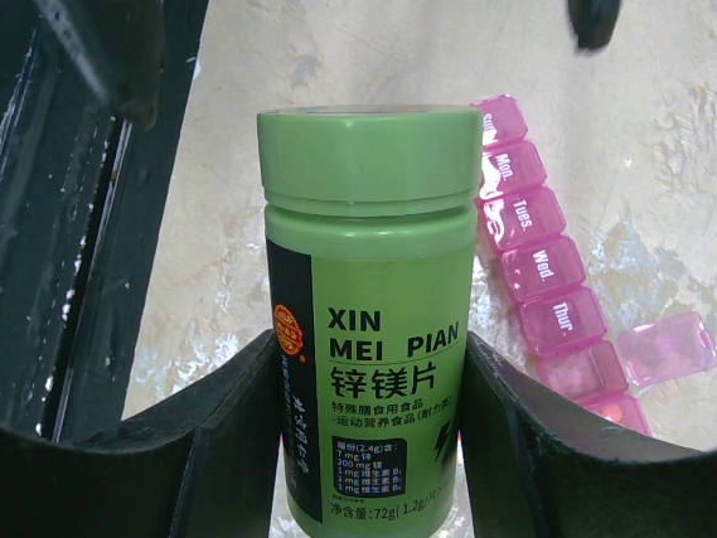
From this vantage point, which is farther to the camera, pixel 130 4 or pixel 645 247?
pixel 645 247

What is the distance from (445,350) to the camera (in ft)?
0.362

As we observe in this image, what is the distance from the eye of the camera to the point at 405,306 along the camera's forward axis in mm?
101

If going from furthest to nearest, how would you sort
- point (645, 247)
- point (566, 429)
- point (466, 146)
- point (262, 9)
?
point (262, 9)
point (645, 247)
point (466, 146)
point (566, 429)

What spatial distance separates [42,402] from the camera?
0.269 metres

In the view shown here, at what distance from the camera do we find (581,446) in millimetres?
66

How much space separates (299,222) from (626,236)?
240mm

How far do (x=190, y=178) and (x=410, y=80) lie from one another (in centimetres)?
14.5

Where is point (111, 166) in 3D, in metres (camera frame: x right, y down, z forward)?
(-0.150, -0.062, 0.307)

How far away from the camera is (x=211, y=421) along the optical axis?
0.082 meters

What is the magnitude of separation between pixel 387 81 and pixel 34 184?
21.9 cm

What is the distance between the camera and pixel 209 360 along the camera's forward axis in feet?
0.894

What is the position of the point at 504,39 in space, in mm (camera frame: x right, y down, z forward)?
(91, -143, 308)

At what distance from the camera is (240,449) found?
3.73 inches

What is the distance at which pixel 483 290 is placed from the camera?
272mm

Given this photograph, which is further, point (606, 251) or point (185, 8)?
point (185, 8)

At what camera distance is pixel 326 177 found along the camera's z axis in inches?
3.67

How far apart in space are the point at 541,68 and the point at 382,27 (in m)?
0.102

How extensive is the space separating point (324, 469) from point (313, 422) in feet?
0.042

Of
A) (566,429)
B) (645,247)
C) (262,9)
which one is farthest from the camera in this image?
(262,9)

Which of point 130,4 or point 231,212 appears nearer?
point 130,4

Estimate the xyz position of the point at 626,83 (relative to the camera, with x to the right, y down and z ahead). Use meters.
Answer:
(0.164, -0.113, 0.296)

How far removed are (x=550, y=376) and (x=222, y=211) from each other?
8.03 inches
